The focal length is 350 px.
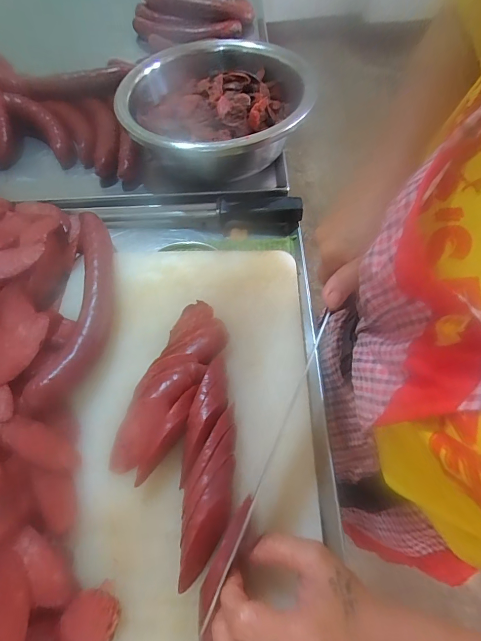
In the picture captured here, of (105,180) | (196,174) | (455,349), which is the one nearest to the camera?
(455,349)

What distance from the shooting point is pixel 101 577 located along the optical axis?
0.31 m

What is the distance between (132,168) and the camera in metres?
0.53

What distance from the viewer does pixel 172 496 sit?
0.34m

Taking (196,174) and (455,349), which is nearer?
(455,349)

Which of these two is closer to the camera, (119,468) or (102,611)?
(102,611)

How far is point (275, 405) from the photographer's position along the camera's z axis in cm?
38.4

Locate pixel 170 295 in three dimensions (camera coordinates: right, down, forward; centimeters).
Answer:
(-8.6, -3.2, 42.6)

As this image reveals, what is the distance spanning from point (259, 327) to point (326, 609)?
24.2 centimetres

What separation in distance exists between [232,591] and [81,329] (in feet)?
0.88

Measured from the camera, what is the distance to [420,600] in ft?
2.11

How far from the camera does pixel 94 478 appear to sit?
0.35 meters

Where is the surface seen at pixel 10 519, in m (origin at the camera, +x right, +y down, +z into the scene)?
(-0.190, 0.162, 0.297)

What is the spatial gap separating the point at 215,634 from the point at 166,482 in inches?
4.64

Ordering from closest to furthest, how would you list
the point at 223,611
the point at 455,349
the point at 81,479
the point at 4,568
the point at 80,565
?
the point at 455,349
the point at 223,611
the point at 4,568
the point at 80,565
the point at 81,479

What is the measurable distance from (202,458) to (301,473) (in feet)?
0.33

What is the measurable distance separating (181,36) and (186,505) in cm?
97.9

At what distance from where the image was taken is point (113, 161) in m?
0.53

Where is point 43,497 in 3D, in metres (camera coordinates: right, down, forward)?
(-0.176, 0.155, 0.320)

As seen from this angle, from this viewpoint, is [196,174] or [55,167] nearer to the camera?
[196,174]

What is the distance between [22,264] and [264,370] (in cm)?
32.1

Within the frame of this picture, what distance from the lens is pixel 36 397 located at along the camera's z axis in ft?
1.11

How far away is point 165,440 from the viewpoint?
0.33m
